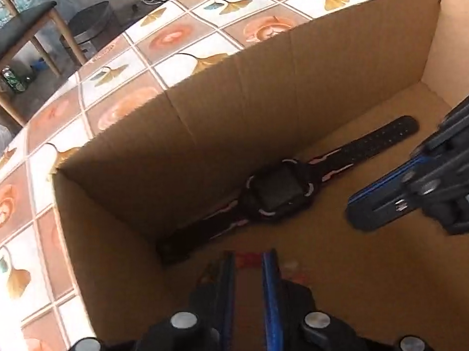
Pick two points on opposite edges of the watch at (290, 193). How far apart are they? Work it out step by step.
Real size ≈ 4.0 cm
Opposite edges: (276, 162), (299, 212)
Apparent size = sqrt((299 - 276)^2 + (212 - 162)^2) = 55 px
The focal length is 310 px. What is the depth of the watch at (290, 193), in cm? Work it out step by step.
Distance from the camera = focal length * real size / apparent size = 310 * 4.0 / 55 = 22.5 cm
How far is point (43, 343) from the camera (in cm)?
19.7
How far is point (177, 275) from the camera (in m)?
0.206
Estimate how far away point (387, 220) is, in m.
0.125
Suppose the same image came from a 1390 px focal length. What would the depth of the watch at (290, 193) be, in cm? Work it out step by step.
Distance from the camera = focal length * real size / apparent size = 1390 * 4.0 / 55 = 101.1 cm
